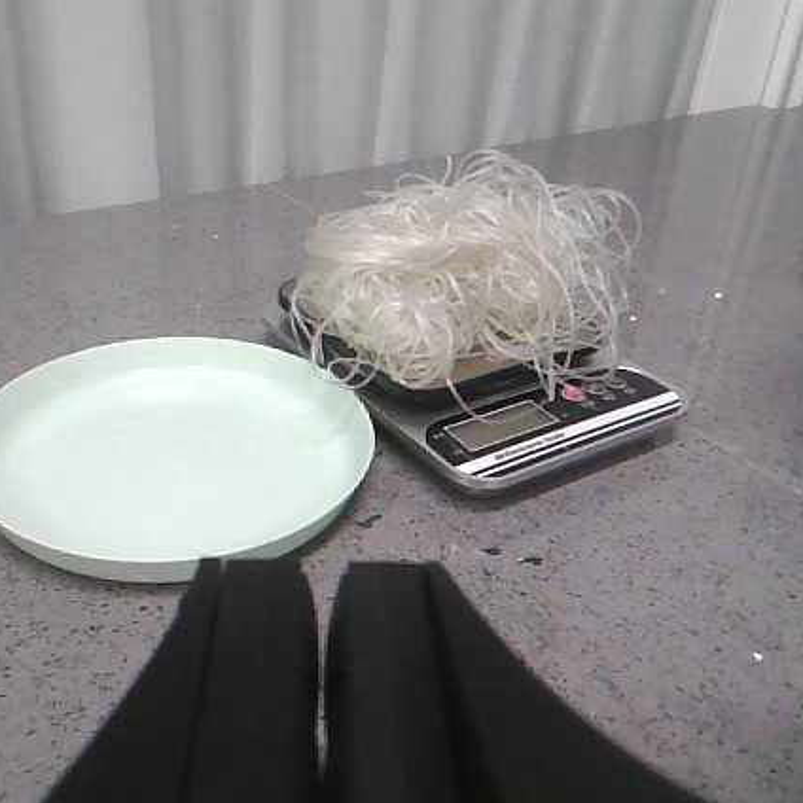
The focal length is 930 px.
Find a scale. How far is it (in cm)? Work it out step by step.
Location: (516, 436)
Edges: (381, 427), (665, 427)
Apparent span = 665 - 381 = 284 px
Physical span ≈ 13.7 cm
Distance from the camera = focal length · physical span / apparent span = 930 · 13.7 / 284 = 44.9 cm
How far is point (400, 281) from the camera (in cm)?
43.1
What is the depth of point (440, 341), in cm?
42.8
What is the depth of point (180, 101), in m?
0.766
